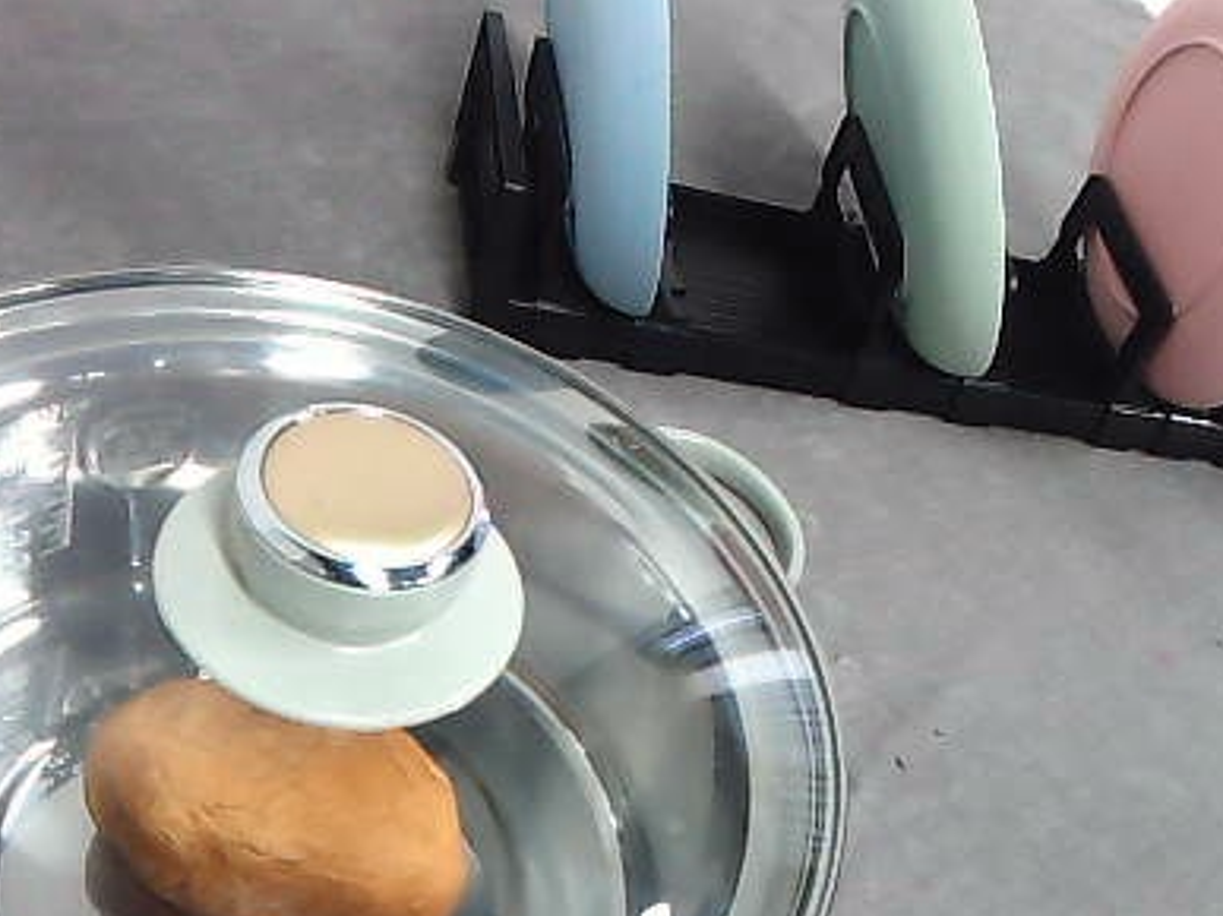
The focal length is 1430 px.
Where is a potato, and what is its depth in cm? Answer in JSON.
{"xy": [301, 838], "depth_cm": 32.7}
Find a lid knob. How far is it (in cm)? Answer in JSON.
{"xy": [339, 579], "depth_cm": 25.9}
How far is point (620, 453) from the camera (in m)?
0.387
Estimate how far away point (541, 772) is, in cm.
42.7
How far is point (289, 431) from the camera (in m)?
0.272
